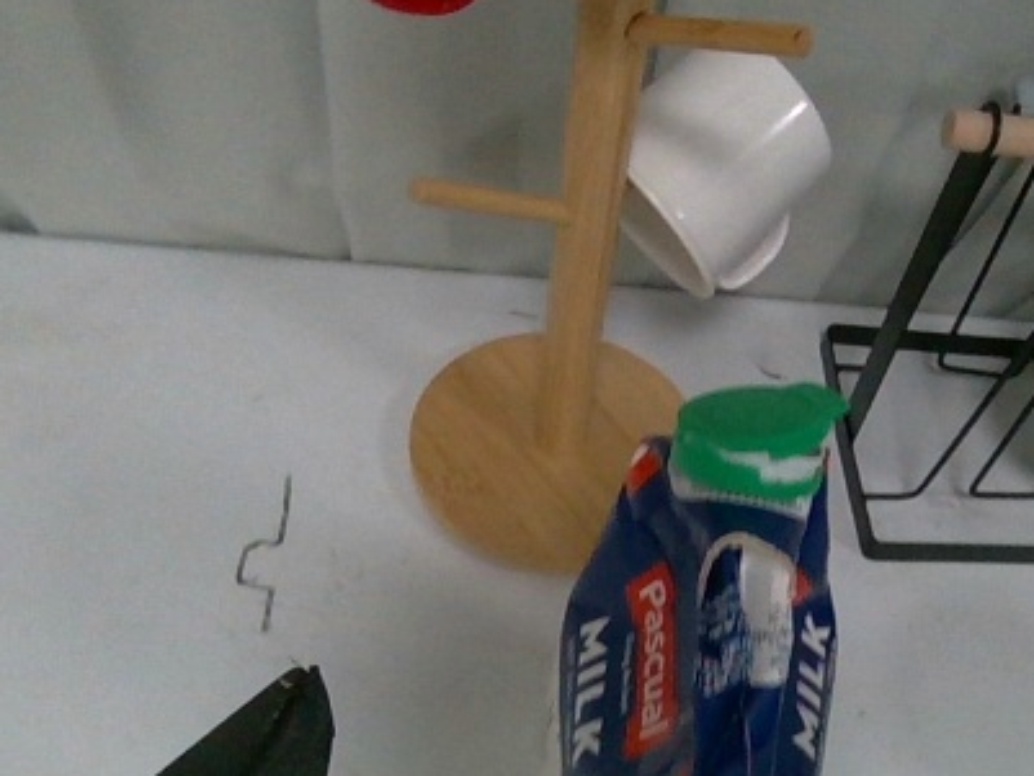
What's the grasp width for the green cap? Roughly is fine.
3 centimetres
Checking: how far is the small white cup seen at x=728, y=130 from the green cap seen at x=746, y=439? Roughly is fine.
18 centimetres
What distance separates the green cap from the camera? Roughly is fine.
20 centimetres
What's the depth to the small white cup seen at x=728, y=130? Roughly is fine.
34 centimetres
